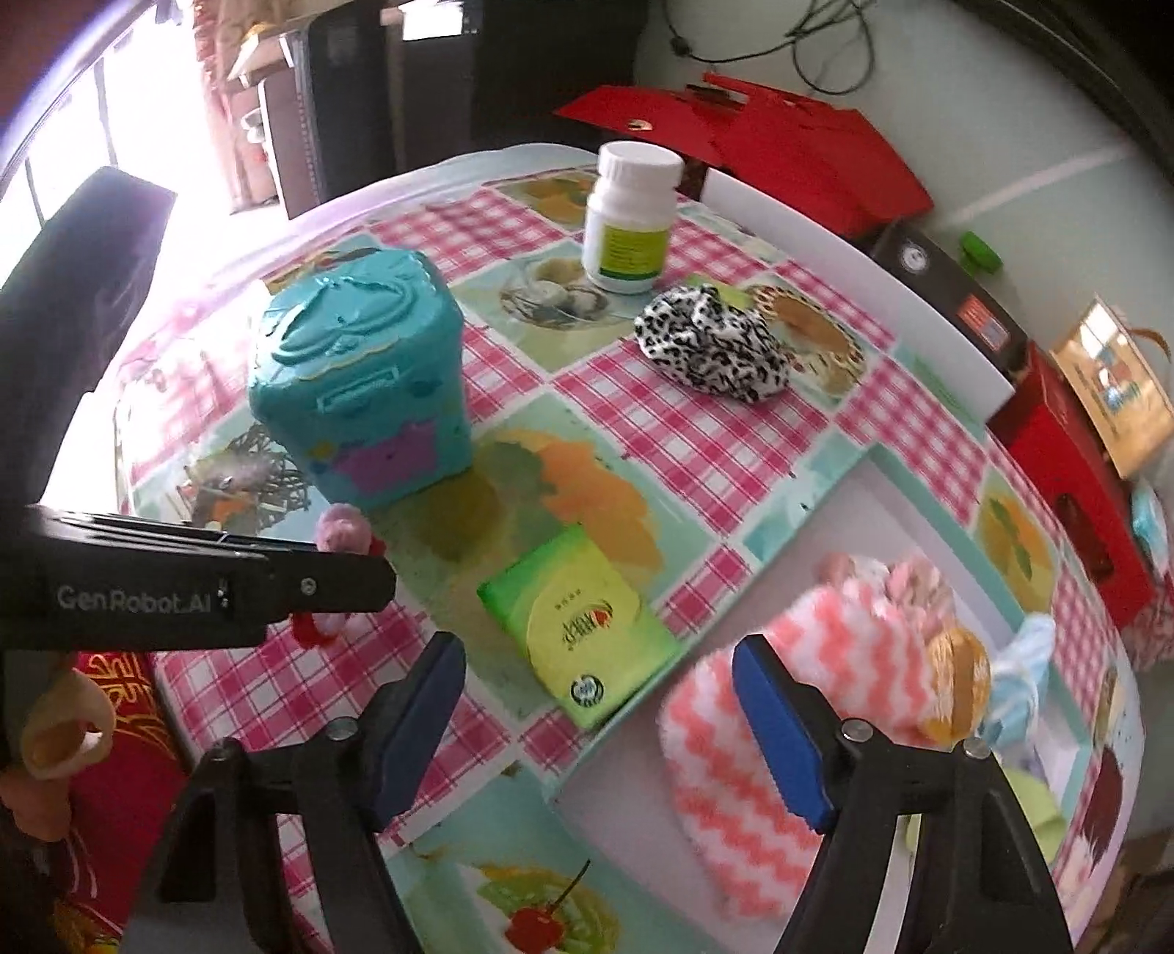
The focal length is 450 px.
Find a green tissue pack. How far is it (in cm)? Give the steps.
Location: (587, 632)
Edges: (522, 556), (635, 693)
Span in pixels = sqrt((635 - 522)^2 + (693 - 556)^2) = 178 px
True span ≈ 6.2 cm
Distance from the camera = focal length * true span / span in pixels = 450 * 6.2 / 178 = 15.7 cm
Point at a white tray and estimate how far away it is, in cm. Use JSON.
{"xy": [822, 528], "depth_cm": 20.4}
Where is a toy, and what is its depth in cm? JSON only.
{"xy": [340, 530], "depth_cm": 13.5}
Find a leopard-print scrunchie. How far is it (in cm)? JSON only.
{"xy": [710, 344], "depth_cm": 22.0}
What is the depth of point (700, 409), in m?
0.236
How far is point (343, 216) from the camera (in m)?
0.301
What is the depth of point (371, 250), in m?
0.274
